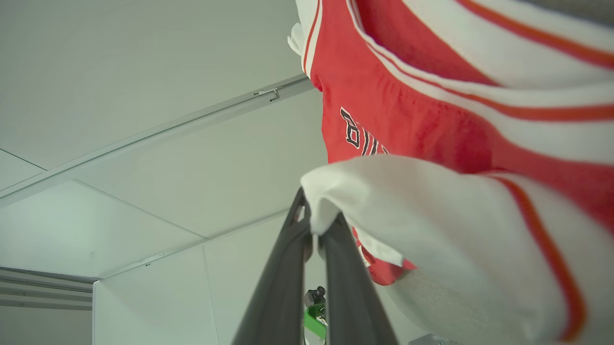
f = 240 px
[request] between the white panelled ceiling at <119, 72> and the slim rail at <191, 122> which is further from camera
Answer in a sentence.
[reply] Of the two, the white panelled ceiling at <119, 72> and the slim rail at <191, 122>, the farther is the slim rail.
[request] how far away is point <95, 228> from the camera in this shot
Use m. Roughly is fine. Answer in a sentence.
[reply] The distance from the camera to point <95, 228> is 1.01m.
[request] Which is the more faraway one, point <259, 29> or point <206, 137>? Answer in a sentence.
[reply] Comparing how far point <259, 29> and point <206, 137> are from the camera, the farther is point <206, 137>.
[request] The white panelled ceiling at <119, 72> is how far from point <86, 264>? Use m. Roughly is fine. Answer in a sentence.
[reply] The 3D distance between point <86, 264> and the white panelled ceiling at <119, 72> comes to 1.28m.
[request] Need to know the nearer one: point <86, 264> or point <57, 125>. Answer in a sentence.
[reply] In this photo, of point <86, 264> and point <57, 125>, the one closer to the camera is point <57, 125>.
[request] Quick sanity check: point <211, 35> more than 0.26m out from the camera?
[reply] yep
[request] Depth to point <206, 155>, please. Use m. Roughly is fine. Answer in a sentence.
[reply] Seen from the camera, point <206, 155> lies at a depth of 0.87m.
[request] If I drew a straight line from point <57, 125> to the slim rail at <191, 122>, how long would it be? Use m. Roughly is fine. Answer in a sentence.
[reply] A straight line from point <57, 125> to the slim rail at <191, 122> would be 0.33m long.
